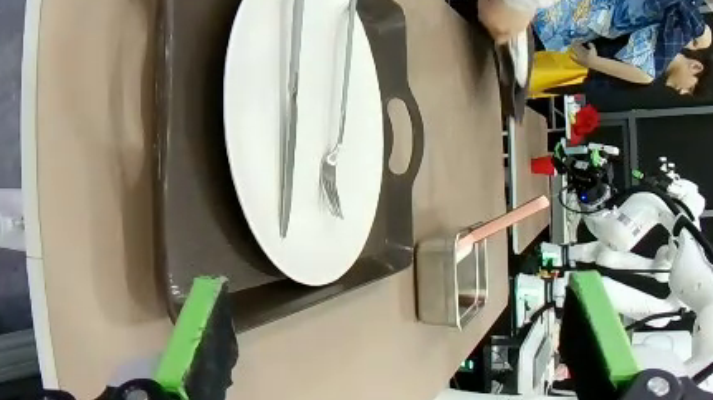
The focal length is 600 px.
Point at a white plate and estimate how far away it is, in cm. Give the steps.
Pixel: (320, 247)
Edges: (303, 14), (303, 283)
Span in the image = 283 - 14 = 269 px
Actual span ≈ 20.1 cm
Distance = focal length × actual span / span in the image = 600 × 20.1 / 269 = 44.8 cm
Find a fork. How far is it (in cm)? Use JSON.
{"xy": [328, 171], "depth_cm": 49.4}
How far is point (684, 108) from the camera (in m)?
4.284
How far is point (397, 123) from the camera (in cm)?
70.8
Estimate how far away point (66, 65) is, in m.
0.268
